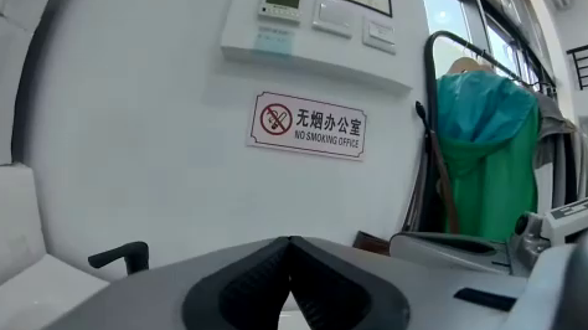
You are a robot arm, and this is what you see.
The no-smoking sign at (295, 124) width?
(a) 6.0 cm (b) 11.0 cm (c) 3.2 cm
b
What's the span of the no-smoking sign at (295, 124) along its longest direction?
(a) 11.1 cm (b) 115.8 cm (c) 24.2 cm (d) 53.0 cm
c
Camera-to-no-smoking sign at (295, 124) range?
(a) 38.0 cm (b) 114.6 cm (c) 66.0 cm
a
